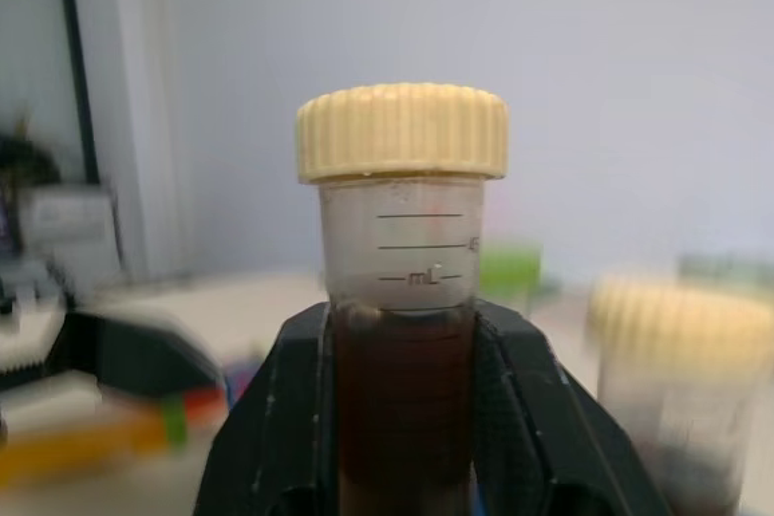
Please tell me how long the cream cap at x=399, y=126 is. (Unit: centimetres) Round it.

About 3 centimetres

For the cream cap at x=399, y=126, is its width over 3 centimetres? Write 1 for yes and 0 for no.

0

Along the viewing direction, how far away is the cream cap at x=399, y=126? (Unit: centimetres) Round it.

About 7 centimetres

